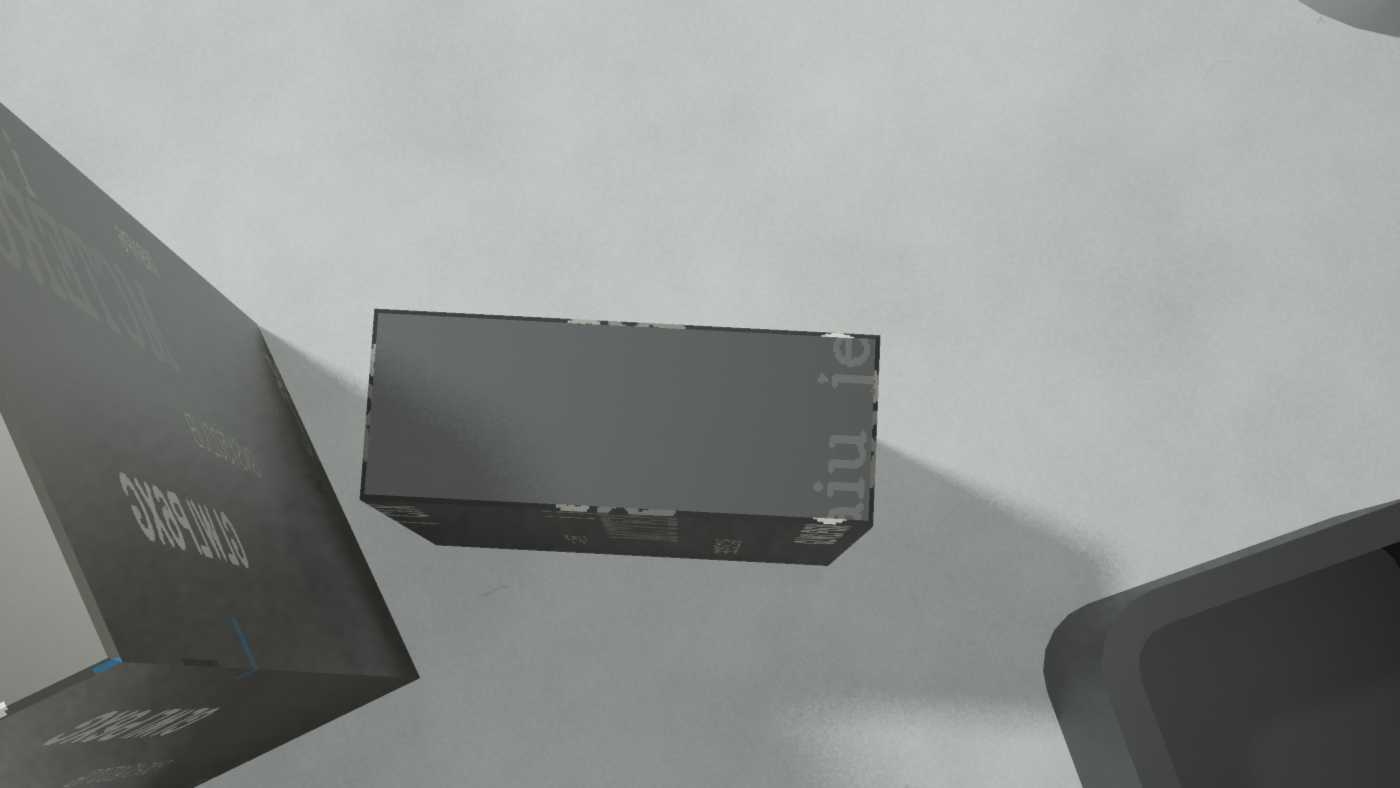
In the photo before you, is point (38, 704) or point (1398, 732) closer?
point (38, 704)

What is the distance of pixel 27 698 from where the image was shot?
176 millimetres

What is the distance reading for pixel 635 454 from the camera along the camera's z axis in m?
0.292

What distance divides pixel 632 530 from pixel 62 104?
0.158m

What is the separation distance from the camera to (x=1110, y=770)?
0.345 m

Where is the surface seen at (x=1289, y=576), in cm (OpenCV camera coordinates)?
(9.7, 3.0, 32.9)

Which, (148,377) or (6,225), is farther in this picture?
(148,377)

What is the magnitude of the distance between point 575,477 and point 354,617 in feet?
0.199

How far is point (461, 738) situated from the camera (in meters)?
0.377

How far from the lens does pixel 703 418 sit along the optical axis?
0.292 m

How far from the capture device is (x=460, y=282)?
390 mm

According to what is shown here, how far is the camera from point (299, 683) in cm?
27.4

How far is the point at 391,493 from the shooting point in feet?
0.953

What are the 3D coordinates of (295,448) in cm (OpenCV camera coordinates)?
(-7.2, 1.0, 35.7)

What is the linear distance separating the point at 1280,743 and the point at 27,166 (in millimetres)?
251

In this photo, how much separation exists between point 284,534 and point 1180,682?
0.174 metres

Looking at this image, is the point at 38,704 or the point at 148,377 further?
the point at 148,377
